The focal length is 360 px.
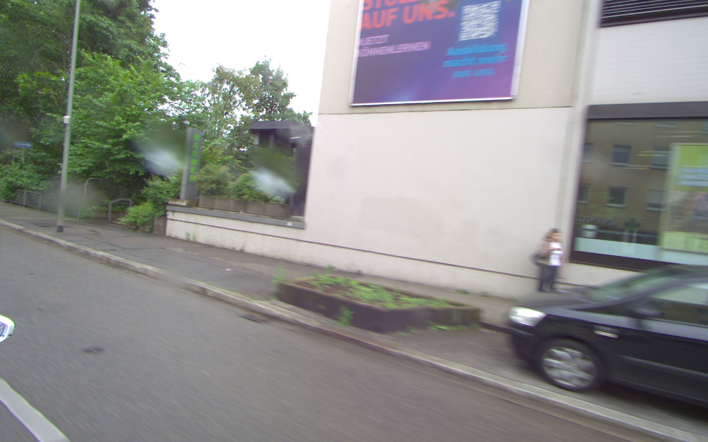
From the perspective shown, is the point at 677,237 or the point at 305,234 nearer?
the point at 677,237

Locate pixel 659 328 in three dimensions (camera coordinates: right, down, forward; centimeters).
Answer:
(294, 90, 352)

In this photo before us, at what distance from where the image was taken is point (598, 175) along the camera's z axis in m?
12.4

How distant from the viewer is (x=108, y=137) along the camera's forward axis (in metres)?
15.9

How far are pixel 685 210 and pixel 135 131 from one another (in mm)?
18852

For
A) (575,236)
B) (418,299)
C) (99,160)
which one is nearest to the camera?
(418,299)

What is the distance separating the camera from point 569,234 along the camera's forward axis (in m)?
7.41

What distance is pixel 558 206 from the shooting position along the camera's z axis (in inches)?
296

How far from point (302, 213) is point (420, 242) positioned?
4.04m

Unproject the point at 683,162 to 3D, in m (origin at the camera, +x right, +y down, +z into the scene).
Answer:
(6.08, -1.22, 6.76)

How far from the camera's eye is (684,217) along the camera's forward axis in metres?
6.74

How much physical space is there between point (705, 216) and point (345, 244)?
7357 mm

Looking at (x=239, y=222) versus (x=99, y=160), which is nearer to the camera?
(x=239, y=222)

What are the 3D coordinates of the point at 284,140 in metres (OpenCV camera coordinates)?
(-2.70, -3.28, 13.73)

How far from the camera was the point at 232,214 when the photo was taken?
11.6m

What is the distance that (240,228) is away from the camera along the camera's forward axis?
11481 millimetres

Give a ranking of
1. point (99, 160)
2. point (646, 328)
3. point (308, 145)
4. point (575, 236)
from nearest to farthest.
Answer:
point (646, 328), point (575, 236), point (308, 145), point (99, 160)

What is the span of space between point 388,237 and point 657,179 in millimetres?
9302

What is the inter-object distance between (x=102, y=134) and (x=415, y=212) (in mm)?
15081

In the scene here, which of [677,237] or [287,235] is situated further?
[287,235]

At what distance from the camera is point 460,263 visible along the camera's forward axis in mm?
8353

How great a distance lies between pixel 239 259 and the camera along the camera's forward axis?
10.1 m

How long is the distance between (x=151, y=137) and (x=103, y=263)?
441 inches
